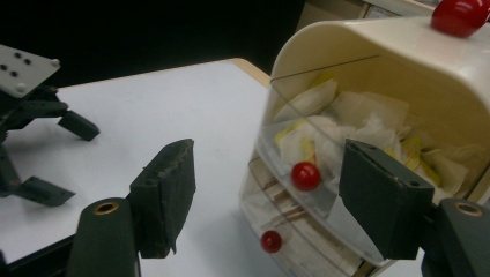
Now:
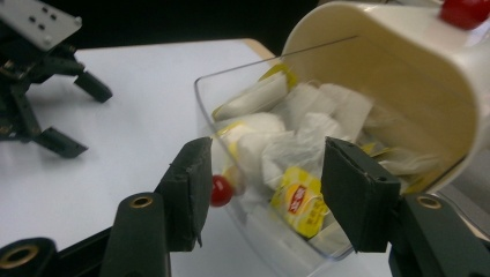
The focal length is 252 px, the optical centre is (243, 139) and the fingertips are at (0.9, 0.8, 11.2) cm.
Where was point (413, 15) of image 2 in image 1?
[402, 27]
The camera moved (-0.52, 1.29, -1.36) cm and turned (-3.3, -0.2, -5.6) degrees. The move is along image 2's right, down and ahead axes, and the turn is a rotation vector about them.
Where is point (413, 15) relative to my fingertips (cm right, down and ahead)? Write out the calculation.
In image 1: (402, 27)
Lens distortion: small
Corrected for the turn = (402, 27) rotated by (3.3, 0.2, 5.6) degrees = (419, 26)
Disparity in y = 26 − 15 = 11 px
Pixels from centre = 26 − 139 = -113 px
Depth = (focal length × move down − pixels from centre × move ahead) / disparity = (252 × 1.29 − (-113) × (-1.36)) / 11 = (325.08 − 153.68) / 11 = 171.4 / 11 = 15.6 cm
Right of the camera = (x − centre x) × depth / focal length = (413 − 243) × 15.6 / 252 = 10.5 cm
Down from the camera = (y − centre y) × depth / focal length = (15 − 139) × 15.6 / 252 = -7.7 cm
From the fingertips = (right, down, depth) − fingertips = (10.5, -7.7, 15.6) − (0.9, 0.8, 11.2) = (9.6, -8.5, 4.4) cm
Between the fingers? no
